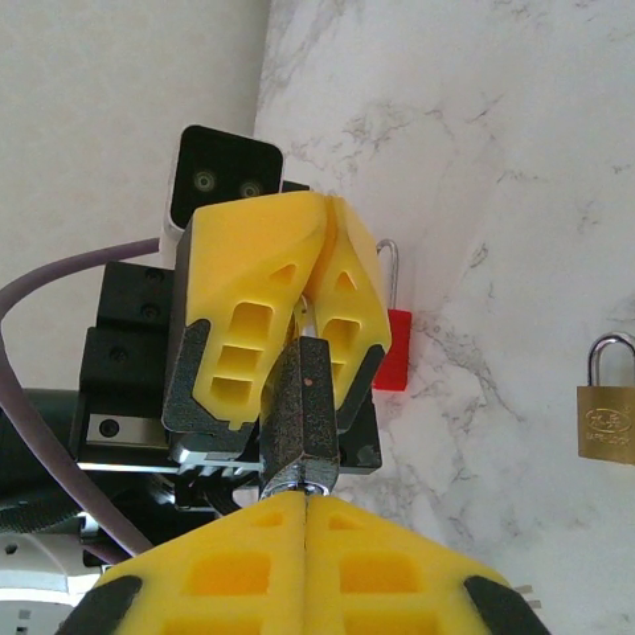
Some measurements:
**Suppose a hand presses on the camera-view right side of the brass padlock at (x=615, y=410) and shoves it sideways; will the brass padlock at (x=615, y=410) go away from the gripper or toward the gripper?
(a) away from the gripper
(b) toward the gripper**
b

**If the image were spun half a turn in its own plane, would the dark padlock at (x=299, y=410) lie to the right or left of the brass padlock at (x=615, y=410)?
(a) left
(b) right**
b

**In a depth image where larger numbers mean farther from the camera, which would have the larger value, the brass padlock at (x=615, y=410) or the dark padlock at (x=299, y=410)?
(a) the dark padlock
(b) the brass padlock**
b

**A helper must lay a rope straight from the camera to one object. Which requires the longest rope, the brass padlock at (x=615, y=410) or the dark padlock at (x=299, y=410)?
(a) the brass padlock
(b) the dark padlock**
a

